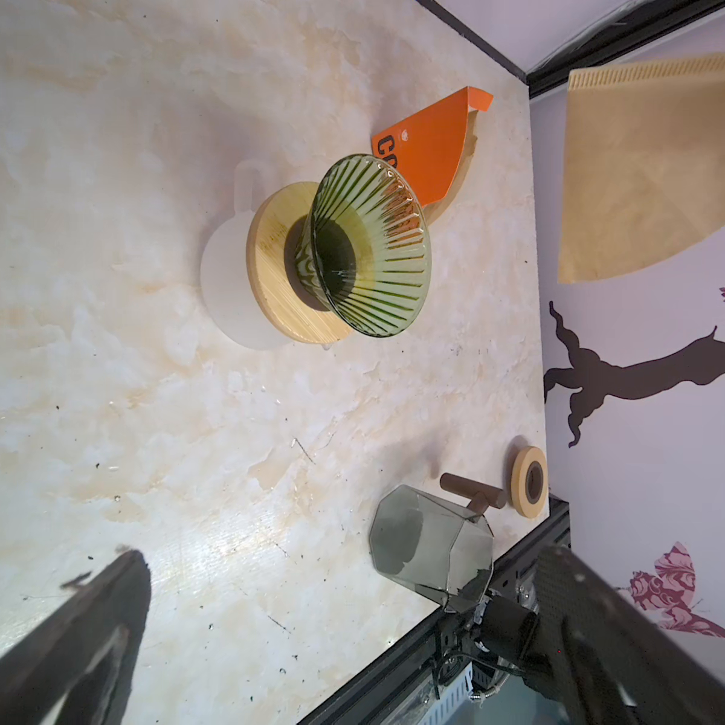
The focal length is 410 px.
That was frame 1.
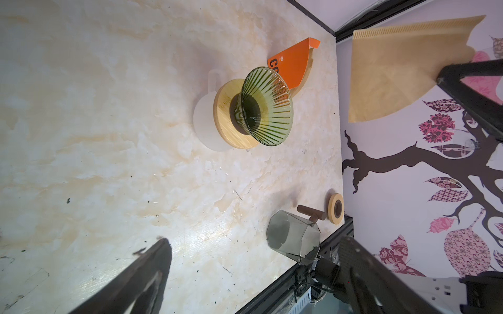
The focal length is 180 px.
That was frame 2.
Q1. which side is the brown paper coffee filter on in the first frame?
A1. right

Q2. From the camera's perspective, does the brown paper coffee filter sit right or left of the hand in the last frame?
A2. right

